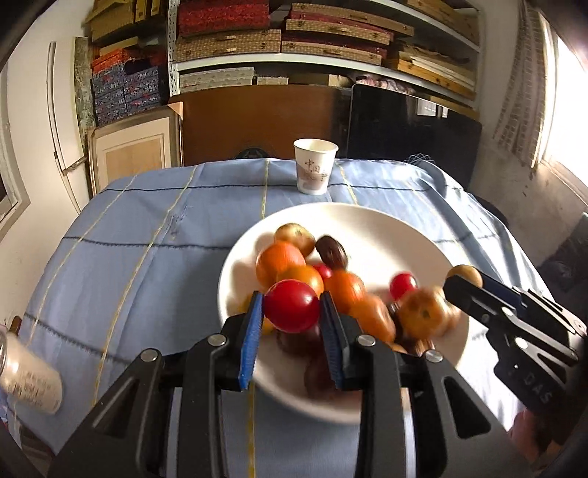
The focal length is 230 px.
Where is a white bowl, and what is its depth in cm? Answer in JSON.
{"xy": [420, 238], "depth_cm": 25.8}
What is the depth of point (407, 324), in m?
0.156
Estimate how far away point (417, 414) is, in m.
0.051
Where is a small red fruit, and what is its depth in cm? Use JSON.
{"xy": [291, 306], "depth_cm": 11.4}
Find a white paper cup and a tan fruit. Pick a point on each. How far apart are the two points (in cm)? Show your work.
White paper cup: at (315, 170), depth ≈ 35.2 cm
Tan fruit: at (464, 273), depth ≈ 11.4 cm
Gap in the image plane ≈ 15.5 cm
Depth gap = 35.2 - 11.4 = 23.8 cm
Distance = sqrt(gap in the image plane^2 + depth gap^2) = sqrt(15.5^2 + 23.8^2) = 28.4 cm
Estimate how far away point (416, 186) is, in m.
0.445
